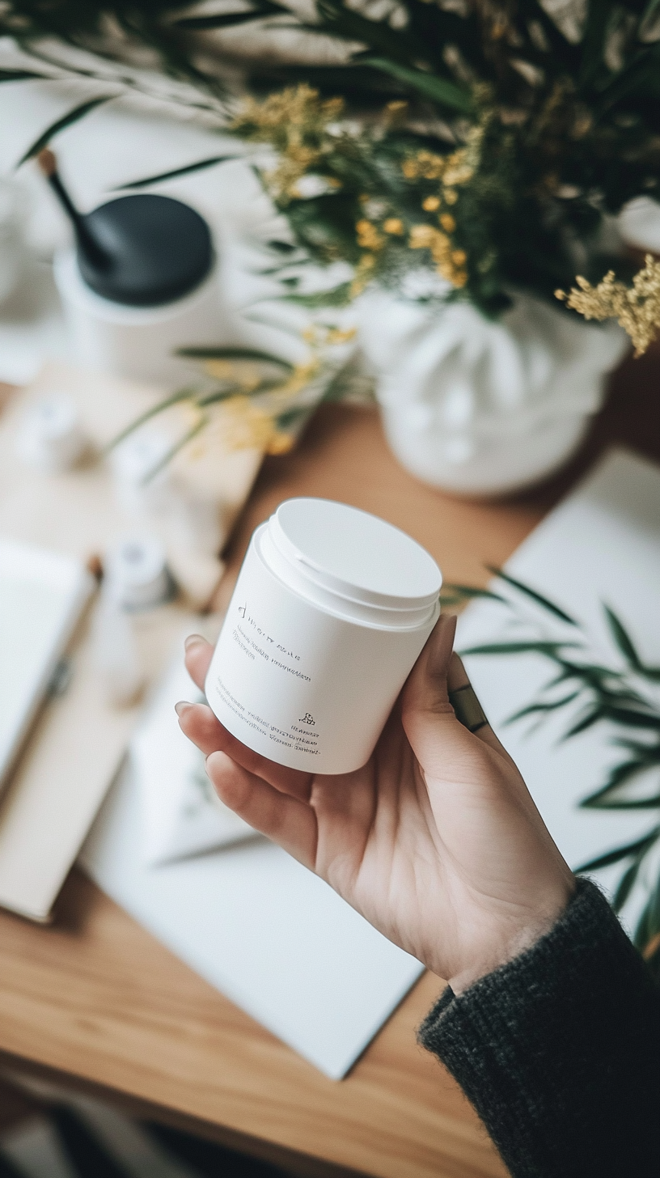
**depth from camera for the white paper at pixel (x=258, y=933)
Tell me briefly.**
Measured from the camera, the white paper at pixel (x=258, y=933) is 54.5 cm away.

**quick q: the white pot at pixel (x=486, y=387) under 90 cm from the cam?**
yep

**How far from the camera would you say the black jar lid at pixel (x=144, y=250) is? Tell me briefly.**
The black jar lid at pixel (x=144, y=250) sits 62.8 cm from the camera.

